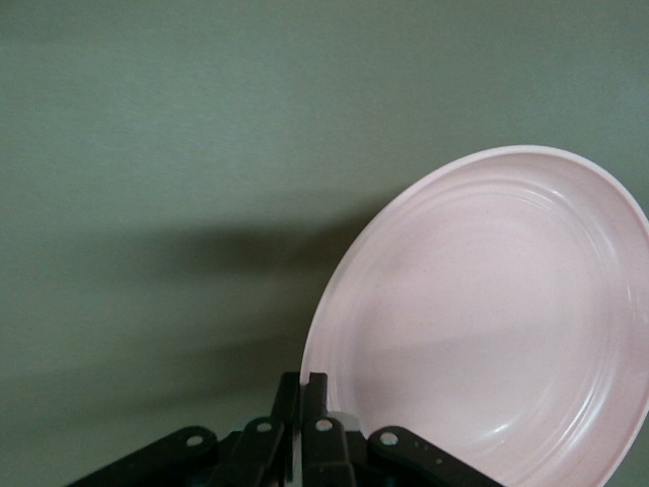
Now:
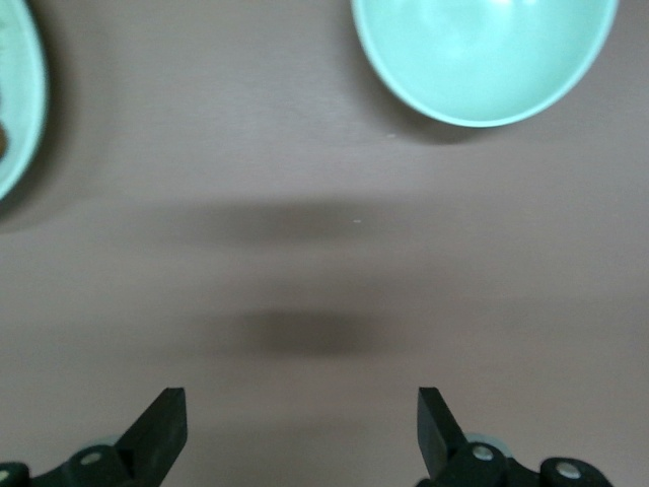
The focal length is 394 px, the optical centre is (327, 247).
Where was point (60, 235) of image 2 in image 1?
out of view
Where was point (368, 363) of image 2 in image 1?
out of view
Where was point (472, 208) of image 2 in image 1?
out of view
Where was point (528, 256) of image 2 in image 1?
[55, 215]
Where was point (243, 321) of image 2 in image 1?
out of view
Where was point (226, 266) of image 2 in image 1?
out of view
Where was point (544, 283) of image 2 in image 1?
[90, 253]
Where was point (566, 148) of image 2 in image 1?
[73, 59]
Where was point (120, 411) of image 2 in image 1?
out of view
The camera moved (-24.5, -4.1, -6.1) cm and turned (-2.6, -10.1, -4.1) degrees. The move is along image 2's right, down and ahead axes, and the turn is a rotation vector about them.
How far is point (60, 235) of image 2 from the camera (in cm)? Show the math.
In image 1: out of view, so can't triangulate
Depth ~ 26.3 cm
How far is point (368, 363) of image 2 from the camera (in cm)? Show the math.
In image 1: out of view, so can't triangulate
Depth ~ 29.2 cm
